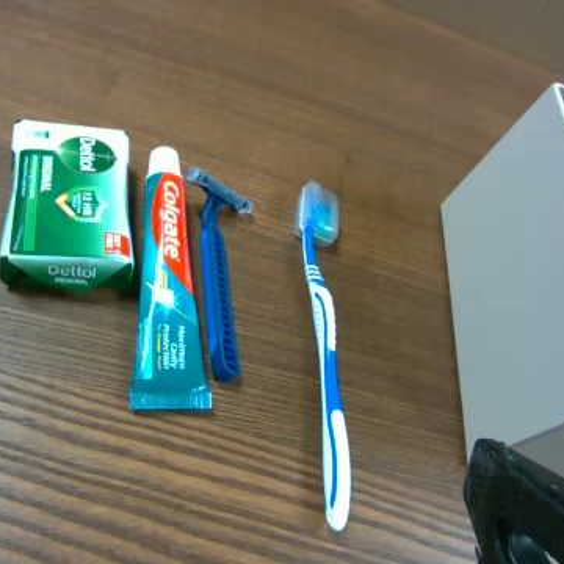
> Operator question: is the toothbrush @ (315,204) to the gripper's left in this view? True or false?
false
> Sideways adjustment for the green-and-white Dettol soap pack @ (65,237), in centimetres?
left by 6.8 centimetres
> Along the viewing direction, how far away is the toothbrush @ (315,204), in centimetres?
29.7 centimetres
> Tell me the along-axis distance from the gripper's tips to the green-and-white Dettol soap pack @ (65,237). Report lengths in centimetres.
13.3 centimetres
